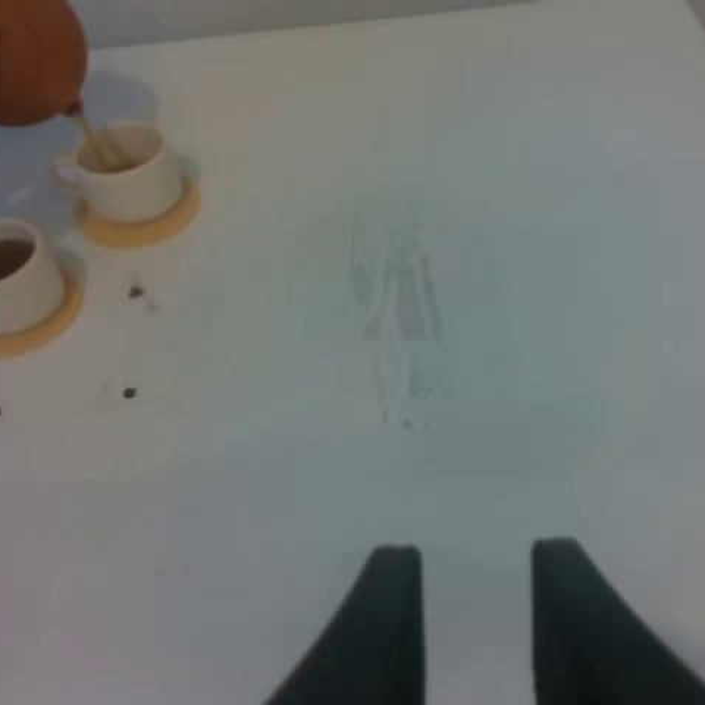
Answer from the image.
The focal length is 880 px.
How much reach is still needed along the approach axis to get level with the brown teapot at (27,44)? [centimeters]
around 34.6 cm

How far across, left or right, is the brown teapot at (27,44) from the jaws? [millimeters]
left by 194 mm

